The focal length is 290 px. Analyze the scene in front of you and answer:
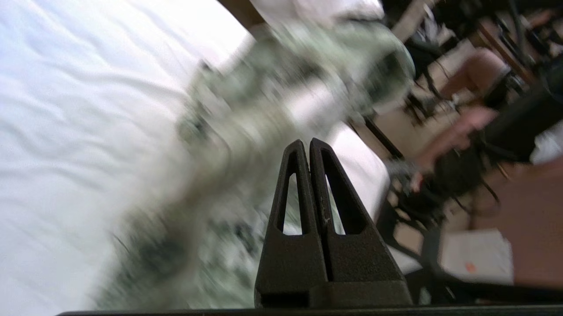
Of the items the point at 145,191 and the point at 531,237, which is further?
the point at 531,237

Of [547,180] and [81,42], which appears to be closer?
[81,42]

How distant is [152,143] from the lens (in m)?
0.485

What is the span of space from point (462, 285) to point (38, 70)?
652 mm

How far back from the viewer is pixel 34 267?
0.375 meters

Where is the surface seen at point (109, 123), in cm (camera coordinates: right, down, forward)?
(-27.7, -6.3, 45.8)

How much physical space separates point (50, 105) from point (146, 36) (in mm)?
215

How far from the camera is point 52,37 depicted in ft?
1.550

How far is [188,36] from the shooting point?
583 mm

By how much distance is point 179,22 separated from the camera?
1.934ft

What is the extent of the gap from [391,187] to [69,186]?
0.647 m

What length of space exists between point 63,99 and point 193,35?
0.278 metres

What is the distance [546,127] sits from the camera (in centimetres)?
44.9

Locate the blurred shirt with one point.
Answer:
(264, 102)

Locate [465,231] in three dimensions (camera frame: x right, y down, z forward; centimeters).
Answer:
(104.2, 39.4, 160.3)

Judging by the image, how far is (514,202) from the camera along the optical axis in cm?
143.9

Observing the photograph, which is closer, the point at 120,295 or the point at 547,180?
the point at 120,295

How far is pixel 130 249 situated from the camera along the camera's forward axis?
1.343 feet
